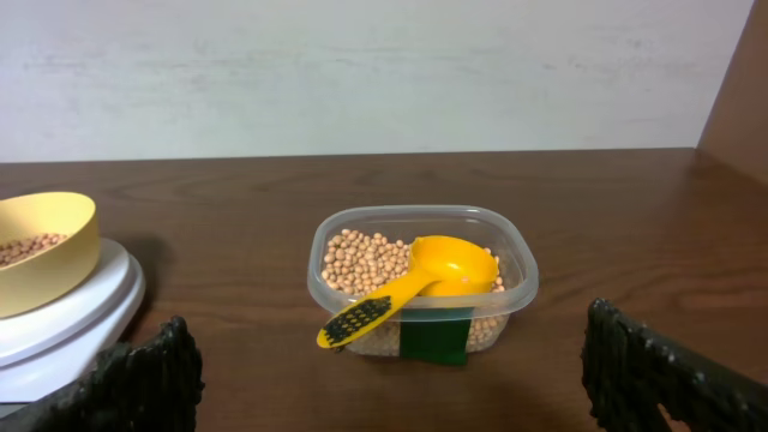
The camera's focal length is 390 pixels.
Is the bowl @ column 39, row 277 less than 10 centimetres from where the fingers end? Answer yes or no.
=> no
Is the yellow scoop less than 10 centimetres from where the fingers end? Answer yes or no.
=> no
